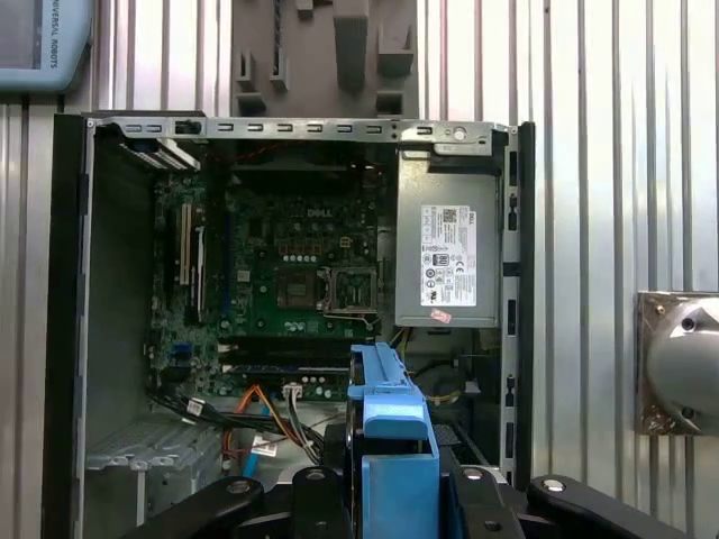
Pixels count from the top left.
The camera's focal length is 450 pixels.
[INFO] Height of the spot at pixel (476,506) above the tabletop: 40 cm
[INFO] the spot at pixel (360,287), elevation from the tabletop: 3 cm
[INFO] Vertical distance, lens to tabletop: 50 cm
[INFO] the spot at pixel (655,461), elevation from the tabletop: 0 cm
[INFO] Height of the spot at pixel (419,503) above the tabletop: 38 cm
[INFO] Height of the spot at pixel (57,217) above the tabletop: 18 cm
